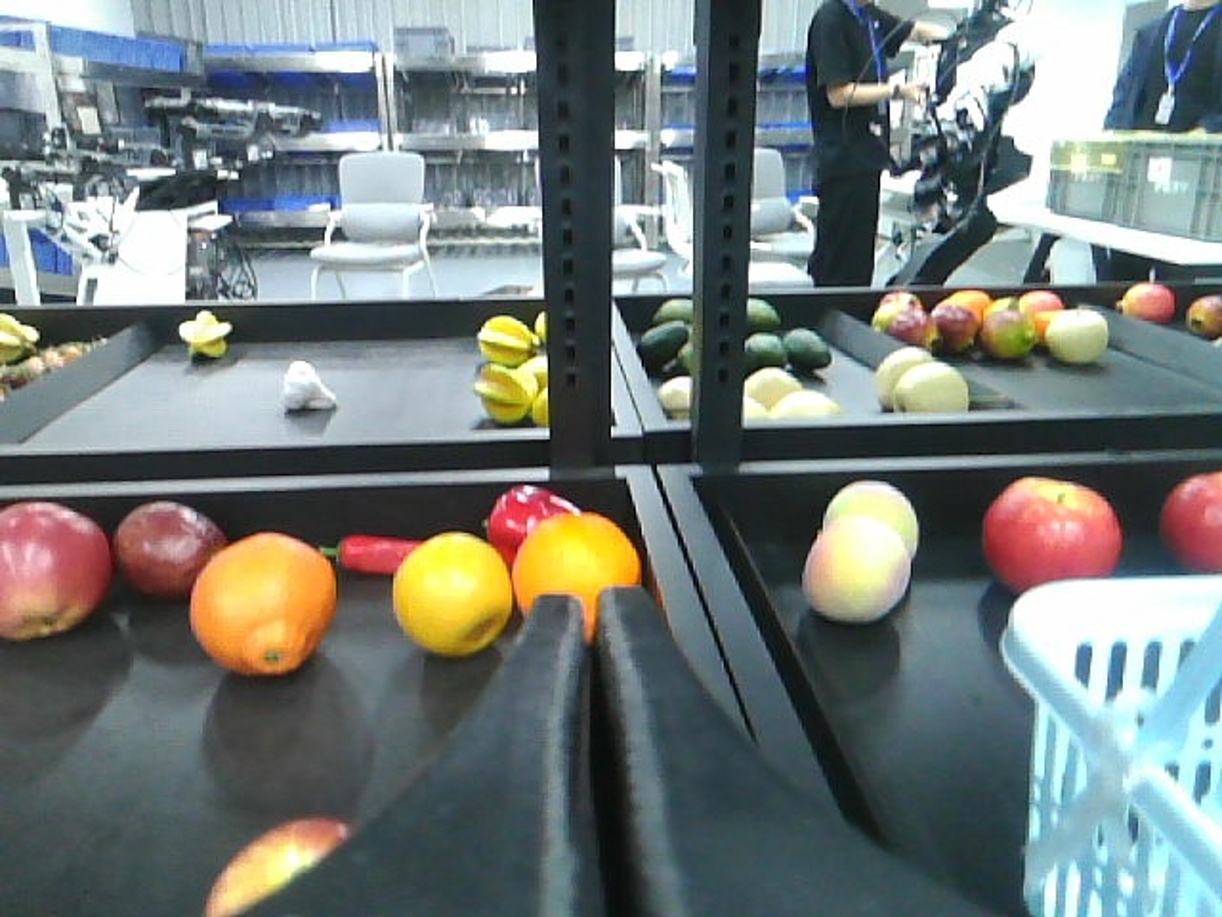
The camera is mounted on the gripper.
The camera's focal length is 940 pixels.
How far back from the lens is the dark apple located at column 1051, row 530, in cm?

70.4cm

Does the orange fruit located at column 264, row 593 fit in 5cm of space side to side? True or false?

False

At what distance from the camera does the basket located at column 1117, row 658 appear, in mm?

448mm

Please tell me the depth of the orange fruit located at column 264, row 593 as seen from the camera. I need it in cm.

62.2cm

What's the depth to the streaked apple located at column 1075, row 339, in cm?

138.9cm

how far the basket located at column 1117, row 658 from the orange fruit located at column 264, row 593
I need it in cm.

49.5cm

